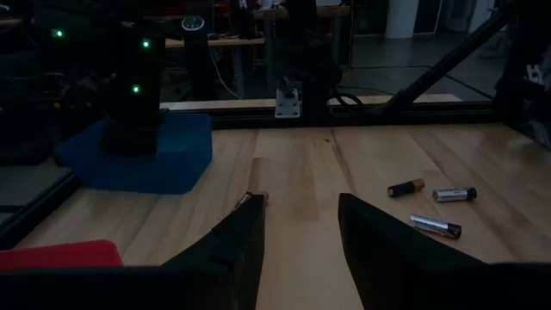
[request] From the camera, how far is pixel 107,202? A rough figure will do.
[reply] 371 millimetres
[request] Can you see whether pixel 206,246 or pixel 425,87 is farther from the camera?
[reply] pixel 425,87
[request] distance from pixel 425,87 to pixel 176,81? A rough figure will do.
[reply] 3357 millimetres
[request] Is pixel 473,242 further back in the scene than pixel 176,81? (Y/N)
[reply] N
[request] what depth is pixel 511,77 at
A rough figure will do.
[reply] 507 millimetres
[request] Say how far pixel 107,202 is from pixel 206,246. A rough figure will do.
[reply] 374 millimetres
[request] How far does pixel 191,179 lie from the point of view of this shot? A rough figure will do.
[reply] 384 millimetres
